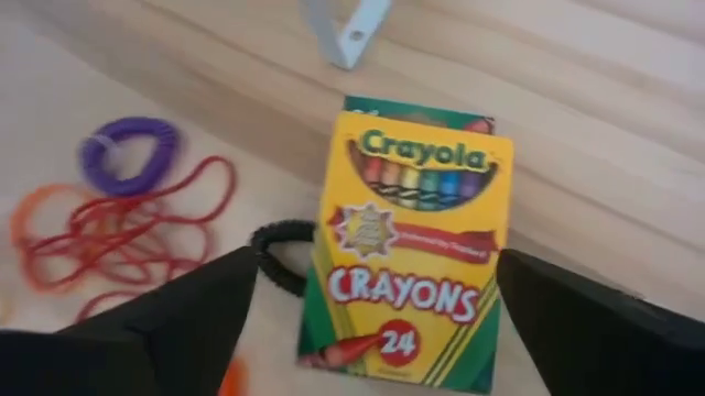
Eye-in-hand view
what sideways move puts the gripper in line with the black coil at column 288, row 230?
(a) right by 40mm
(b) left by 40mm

b

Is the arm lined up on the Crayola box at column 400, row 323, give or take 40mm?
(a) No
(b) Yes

b

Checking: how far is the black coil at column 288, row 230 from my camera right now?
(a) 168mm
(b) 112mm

a

